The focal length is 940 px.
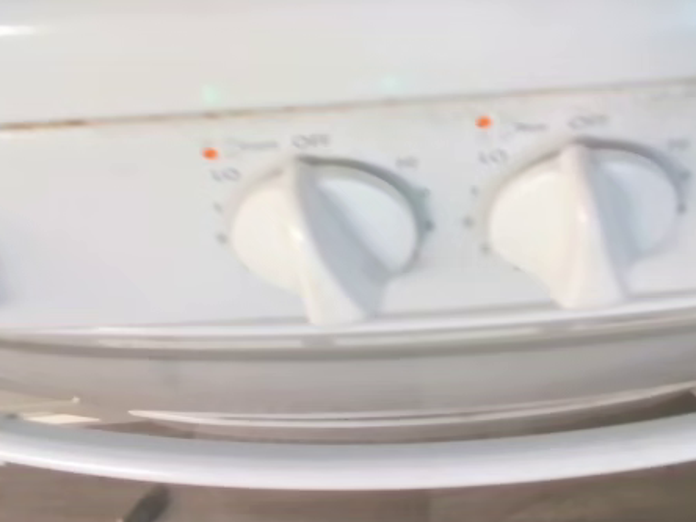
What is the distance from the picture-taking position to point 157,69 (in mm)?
216

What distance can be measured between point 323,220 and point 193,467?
13.7cm

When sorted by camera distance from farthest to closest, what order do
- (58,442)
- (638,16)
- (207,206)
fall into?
(58,442) > (207,206) > (638,16)

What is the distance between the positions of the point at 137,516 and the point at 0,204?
2.992 ft

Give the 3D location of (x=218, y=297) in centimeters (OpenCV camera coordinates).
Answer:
(-4.0, 1.1, 29.0)

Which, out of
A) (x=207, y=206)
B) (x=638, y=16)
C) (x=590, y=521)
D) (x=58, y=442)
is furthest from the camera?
(x=590, y=521)

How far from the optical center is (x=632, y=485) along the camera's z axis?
1.084m

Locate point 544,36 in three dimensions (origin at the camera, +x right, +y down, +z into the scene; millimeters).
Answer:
(44, -51, 210)

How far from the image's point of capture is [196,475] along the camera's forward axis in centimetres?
33.5

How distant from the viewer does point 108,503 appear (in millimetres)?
1116

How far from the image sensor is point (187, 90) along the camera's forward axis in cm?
22.1

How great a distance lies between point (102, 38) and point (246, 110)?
3.7 cm

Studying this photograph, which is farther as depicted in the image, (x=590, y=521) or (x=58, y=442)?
(x=590, y=521)

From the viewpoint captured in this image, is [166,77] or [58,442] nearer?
[166,77]

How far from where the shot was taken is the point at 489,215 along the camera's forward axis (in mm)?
258

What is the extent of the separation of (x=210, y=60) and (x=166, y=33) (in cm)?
1.1

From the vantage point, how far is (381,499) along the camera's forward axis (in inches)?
43.12

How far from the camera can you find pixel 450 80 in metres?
0.219

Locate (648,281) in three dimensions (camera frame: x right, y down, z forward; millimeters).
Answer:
(92, 6, 288)

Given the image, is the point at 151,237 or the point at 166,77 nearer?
the point at 166,77

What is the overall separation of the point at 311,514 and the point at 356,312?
891mm

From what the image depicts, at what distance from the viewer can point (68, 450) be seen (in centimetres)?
34.1

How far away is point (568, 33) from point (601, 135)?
0.035 m
